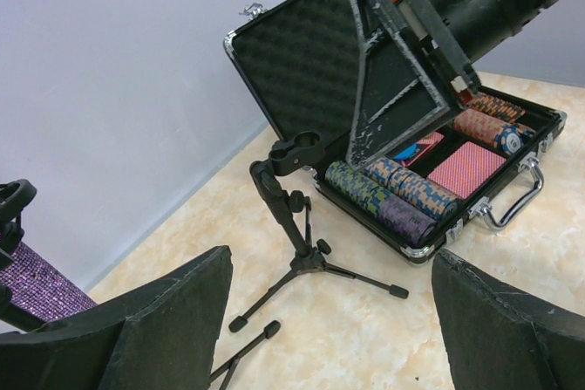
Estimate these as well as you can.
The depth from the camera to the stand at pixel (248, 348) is 0.411 meters.
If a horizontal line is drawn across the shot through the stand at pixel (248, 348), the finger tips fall above it.
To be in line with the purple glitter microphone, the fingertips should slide 0.209 meters to the left.
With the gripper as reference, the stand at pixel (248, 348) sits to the left.
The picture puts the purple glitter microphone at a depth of 0.275 meters.
